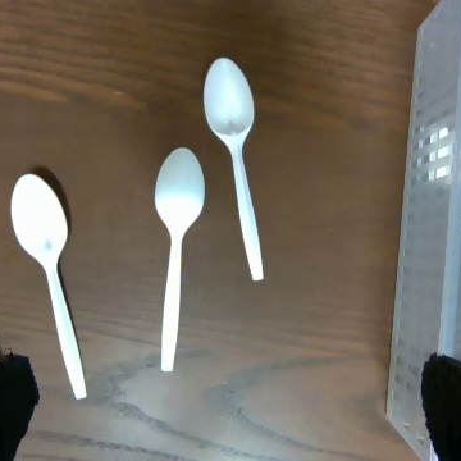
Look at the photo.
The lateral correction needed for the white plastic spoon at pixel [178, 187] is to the left.
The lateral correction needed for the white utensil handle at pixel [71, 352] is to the left.
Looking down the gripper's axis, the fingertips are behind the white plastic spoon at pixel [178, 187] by 23 centimetres.
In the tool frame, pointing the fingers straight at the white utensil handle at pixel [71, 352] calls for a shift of 11 centimetres to the left and 14 centimetres down.
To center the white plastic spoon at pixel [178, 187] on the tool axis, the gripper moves 3 centimetres to the left and 4 centimetres down.
